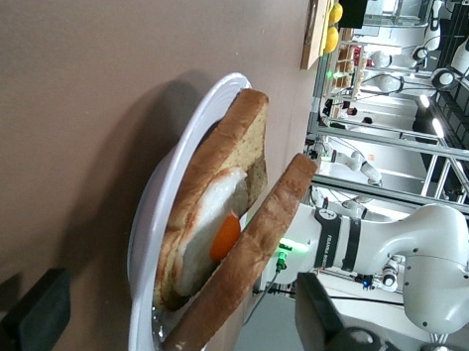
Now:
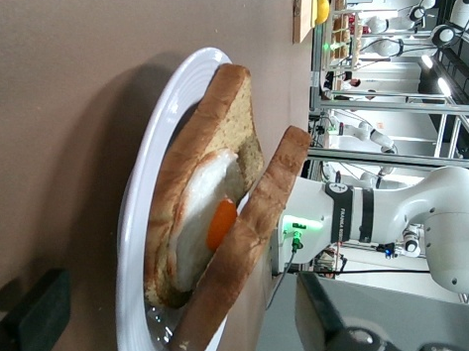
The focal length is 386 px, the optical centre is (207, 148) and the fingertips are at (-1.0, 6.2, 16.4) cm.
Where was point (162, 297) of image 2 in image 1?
[164, 298]
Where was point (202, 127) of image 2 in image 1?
[220, 145]
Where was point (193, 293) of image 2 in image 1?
[194, 298]
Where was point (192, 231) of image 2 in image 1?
[200, 240]
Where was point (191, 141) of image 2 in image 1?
[209, 156]
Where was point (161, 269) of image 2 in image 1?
[167, 272]
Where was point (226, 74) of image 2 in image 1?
[247, 99]
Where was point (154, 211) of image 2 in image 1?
[170, 218]
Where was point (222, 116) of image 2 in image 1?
[239, 137]
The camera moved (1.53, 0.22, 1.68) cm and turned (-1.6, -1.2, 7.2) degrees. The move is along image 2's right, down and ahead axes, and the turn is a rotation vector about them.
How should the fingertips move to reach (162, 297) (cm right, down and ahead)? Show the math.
In image 1: (164, 298)
Lens distortion: small
Without the rotation = (164, 298) rotated by (1.6, 1.2, -7.2) degrees = (191, 289)
Parallax in x = 191 - 162 = 29 px
Pixels from centre = 191 - 207 = -16 px
Depth = (focal length · move right - pixels from centre · move ahead) / parallax = (386 · 1.53 - (-16) · 1.68) / 29 = (590.58 - (-26.88)) / 29 = 617.46 / 29 = 21.3 cm
Right of the camera = (x - centre x) · depth / focal length = (162 - 207) · 21.3 / 386 = -2.5 cm
Down from the camera = (y - centre y) · depth / focal length = (297 - 148) · 21.3 / 386 = 8.2 cm
Offset = (right, down, depth) - fingertips = (-2.5, 8.2, 21.3) - (-1.0, 6.2, 16.4) = (-1.5, 2.0, 4.9) cm
If I closed now, would that point be between the fingertips? no
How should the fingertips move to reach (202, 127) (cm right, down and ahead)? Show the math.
In image 1: (220, 145)
Lens distortion: small
Without the rotation = (220, 145) rotated by (1.6, 1.2, -7.2) degrees = (227, 132)
Parallax in x = 227 - 202 = 25 px
Pixels from centre = 227 - 207 = 20 px
Depth = (focal length · move right - pixels from centre · move ahead) / parallax = (386 · 1.53 - 20 · 1.68) / 25 = (590.58 - 33.6) / 25 = 556.98 / 25 = 22.3 cm
Right of the camera = (x - centre x) · depth / focal length = (202 - 207) · 22.3 / 386 = -0.3 cm
Down from the camera = (y - centre y) · depth / focal length = (127 - 148) · 22.3 / 386 = -1.2 cm
Offset = (right, down, depth) - fingertips = (-0.3, -1.2, 22.3) - (-1.0, 6.2, 16.4) = (0.7, -7.4, 5.9) cm
If I closed now, would that point be between the fingertips? no
